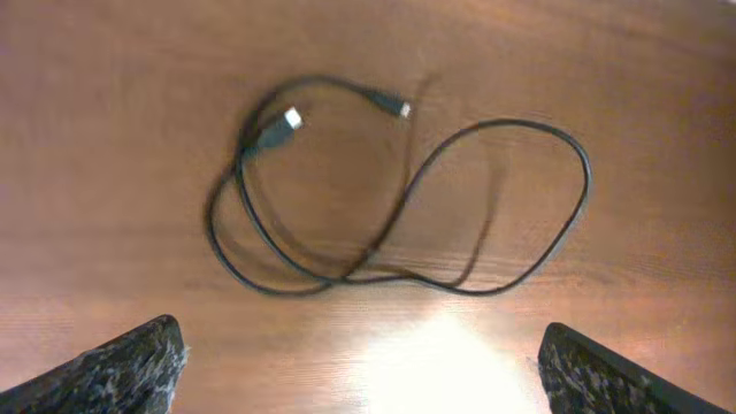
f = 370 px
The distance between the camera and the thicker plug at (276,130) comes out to 30.9 centimetres.
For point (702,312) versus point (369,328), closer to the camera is point (369,328).
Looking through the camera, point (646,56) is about 49.2 centimetres away.
